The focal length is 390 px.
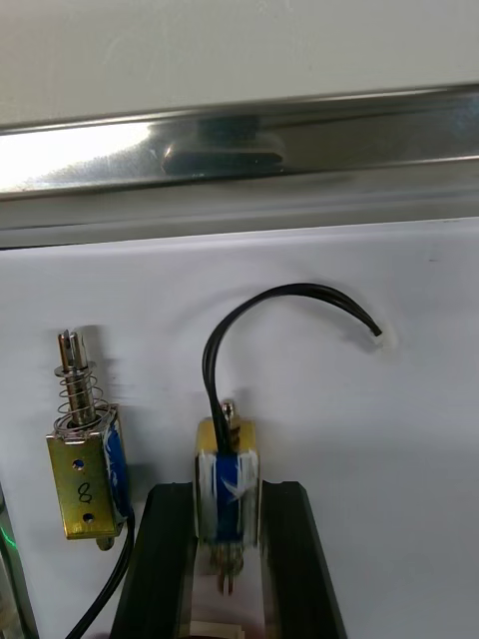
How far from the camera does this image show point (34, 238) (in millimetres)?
91

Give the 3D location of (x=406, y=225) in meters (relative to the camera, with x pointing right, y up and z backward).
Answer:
(0.044, 0.021, -0.097)

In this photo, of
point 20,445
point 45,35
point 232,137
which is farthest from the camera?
point 20,445

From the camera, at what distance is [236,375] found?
0.345ft

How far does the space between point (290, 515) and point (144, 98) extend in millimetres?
102

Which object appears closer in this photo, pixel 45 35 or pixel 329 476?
pixel 45 35

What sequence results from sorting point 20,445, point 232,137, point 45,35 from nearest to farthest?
point 232,137, point 45,35, point 20,445

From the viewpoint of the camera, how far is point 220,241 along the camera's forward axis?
9.7 cm

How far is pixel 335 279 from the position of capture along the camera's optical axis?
0.327 ft

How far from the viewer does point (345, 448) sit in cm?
11.1

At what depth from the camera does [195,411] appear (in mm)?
107

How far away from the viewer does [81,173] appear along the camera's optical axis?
0.217 feet

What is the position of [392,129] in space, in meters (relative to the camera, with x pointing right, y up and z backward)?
(0.028, 0.031, -0.066)

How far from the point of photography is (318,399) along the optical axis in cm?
10.7

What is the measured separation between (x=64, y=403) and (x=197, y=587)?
0.070 metres

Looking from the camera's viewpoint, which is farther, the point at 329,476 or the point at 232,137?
the point at 329,476

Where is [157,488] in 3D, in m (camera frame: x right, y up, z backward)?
(-0.018, -0.045, -0.097)

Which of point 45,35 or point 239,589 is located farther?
point 239,589

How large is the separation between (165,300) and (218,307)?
0.014 meters

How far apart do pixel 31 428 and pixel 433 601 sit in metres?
0.137

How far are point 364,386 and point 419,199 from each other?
0.050 meters

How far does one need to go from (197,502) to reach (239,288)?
5.5 cm

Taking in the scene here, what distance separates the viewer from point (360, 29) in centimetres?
9.0
